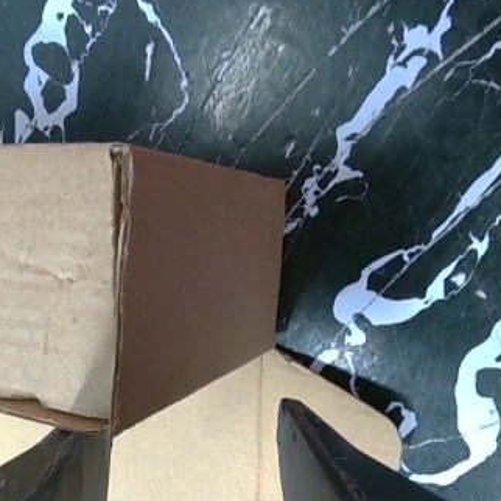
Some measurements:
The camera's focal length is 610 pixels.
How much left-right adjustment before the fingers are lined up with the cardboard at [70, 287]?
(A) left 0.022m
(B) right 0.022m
(A) left 0.022m
